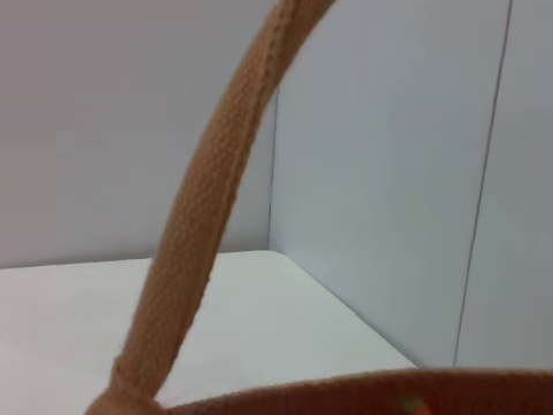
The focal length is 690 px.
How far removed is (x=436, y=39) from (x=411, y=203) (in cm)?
14.9

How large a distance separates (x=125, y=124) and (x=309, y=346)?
0.350 meters

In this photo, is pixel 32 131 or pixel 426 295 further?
pixel 32 131

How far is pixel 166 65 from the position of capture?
0.827 meters

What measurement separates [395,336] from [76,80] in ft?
1.472

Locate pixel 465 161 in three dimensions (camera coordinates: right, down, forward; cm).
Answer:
(15.4, -3.8, 56.9)

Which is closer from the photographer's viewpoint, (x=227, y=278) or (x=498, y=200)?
(x=498, y=200)

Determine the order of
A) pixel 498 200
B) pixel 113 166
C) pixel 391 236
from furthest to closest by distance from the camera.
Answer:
pixel 113 166 → pixel 391 236 → pixel 498 200

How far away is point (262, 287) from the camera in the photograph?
0.814 m

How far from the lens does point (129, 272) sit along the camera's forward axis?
841 millimetres

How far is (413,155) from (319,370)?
21.5 centimetres

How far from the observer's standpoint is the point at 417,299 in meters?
0.646

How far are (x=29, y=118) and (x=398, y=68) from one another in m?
0.410

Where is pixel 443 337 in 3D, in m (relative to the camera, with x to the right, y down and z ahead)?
(0.148, 0.116, 0.614)

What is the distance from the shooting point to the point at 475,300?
57.0 cm

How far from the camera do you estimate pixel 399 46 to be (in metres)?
0.647

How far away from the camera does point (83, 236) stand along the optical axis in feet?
2.773

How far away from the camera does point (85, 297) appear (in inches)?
29.88

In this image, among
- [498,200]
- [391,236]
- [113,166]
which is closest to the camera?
[498,200]

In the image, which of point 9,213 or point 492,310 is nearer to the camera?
point 492,310

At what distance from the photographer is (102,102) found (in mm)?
810

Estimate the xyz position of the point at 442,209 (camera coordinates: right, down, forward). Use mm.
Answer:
(144, 2, 602)

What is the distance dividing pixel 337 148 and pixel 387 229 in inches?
5.09
